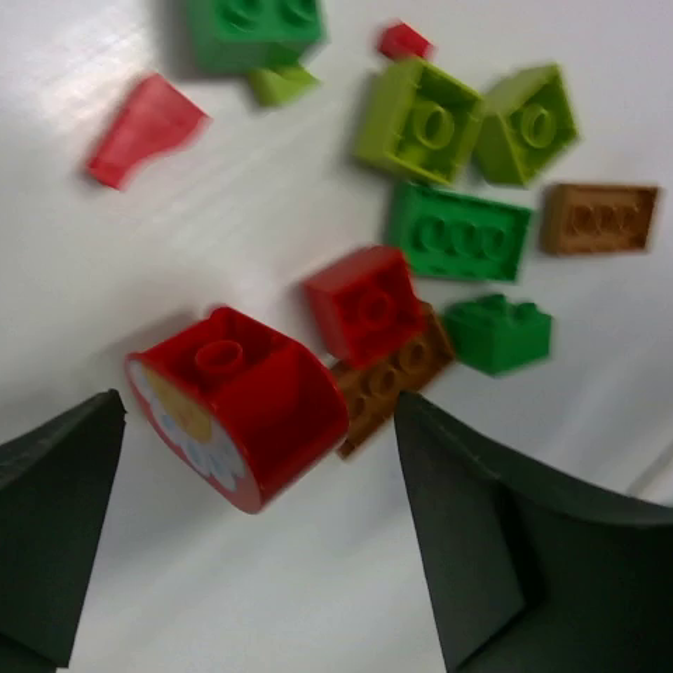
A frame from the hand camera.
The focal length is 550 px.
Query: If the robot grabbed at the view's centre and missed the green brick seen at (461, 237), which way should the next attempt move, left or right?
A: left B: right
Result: B
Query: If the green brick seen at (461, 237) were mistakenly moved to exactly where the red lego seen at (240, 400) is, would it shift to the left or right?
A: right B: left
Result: B
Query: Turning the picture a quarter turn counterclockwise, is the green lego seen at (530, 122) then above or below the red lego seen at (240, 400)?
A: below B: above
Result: B
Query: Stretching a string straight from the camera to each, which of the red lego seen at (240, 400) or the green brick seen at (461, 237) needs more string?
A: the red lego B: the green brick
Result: B
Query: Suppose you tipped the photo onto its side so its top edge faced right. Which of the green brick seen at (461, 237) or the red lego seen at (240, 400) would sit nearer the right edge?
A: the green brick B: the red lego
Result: A
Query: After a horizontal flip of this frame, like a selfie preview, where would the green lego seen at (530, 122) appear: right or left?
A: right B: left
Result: B
